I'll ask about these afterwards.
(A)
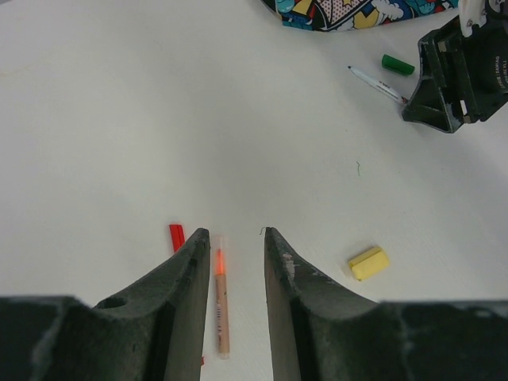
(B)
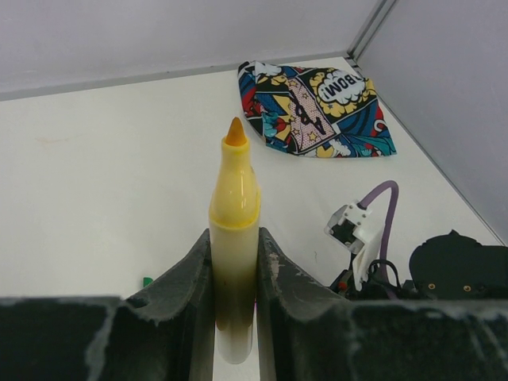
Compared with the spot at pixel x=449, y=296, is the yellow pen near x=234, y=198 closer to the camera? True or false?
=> True.
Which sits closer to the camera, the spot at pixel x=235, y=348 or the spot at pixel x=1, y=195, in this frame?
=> The spot at pixel x=235, y=348.
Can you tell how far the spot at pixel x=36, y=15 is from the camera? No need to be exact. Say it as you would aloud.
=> Eighteen inches.
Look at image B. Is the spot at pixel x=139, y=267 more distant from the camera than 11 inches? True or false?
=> True.
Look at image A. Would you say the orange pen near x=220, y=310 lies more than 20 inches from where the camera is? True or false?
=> False.
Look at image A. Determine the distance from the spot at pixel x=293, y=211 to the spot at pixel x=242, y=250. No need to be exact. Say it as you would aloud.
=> Three inches.
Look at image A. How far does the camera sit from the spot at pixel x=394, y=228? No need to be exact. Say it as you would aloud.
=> Fifteen inches.
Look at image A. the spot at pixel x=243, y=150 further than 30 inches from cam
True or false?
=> False.
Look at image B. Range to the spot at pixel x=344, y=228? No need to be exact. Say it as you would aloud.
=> Thirteen inches.
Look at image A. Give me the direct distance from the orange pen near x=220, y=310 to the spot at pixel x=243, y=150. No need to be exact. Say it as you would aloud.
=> Seven inches.
